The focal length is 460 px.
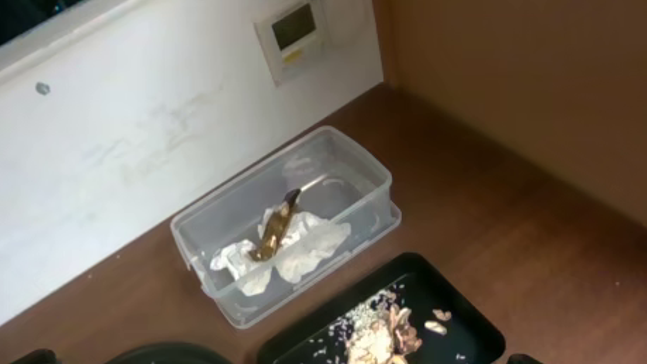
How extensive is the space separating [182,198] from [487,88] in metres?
0.576

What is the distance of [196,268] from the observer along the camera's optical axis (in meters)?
0.652

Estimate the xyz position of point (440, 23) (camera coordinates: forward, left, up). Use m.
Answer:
(0.780, -0.188, 0.257)

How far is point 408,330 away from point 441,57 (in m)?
0.470

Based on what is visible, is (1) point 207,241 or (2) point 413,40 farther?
(2) point 413,40

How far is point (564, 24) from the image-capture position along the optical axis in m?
0.595

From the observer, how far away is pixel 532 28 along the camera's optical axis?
0.637 m

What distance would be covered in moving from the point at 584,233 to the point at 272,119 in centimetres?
55.3

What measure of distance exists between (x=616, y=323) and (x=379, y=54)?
0.635 meters

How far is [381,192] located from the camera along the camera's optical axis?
670 millimetres

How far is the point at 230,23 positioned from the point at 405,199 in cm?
40.9

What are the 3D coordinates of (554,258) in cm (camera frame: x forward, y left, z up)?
(65.2, -31.4, -10.6)

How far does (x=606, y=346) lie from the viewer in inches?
22.13

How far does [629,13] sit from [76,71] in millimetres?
698

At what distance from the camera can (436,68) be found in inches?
33.41

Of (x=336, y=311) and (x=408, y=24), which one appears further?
(x=408, y=24)

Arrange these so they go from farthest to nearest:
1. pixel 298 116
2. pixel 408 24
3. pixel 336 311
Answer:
pixel 298 116, pixel 408 24, pixel 336 311

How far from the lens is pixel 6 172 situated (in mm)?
659

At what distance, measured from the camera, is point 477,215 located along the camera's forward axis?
2.388ft

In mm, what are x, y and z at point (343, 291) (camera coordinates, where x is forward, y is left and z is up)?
(685, -29, -164)

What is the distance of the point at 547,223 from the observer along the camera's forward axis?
69.3cm

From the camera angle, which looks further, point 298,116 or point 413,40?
point 298,116

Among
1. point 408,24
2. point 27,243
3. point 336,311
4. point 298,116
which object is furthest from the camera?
point 298,116
